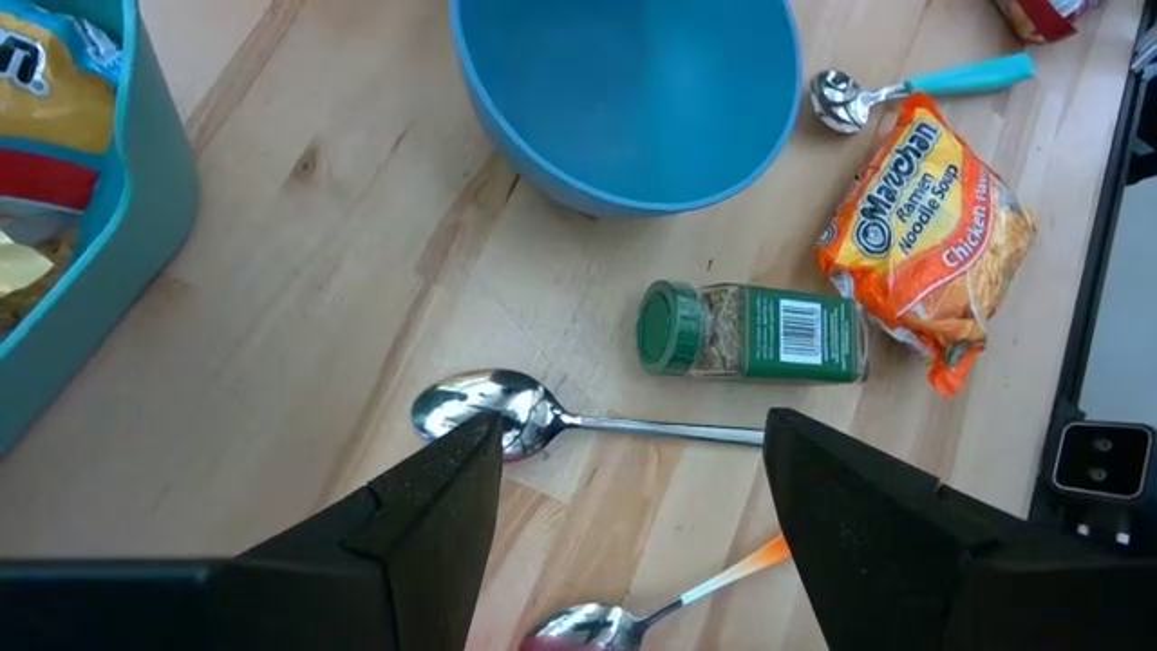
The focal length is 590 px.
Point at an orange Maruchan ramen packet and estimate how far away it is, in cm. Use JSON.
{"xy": [926, 241], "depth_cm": 30.6}
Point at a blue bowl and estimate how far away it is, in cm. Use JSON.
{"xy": [637, 91], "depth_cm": 29.7}
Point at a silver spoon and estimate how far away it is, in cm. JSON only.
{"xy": [496, 389], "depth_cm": 26.2}
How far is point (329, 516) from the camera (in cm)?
6.7
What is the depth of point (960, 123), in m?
0.378
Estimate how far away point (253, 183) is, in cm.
24.7
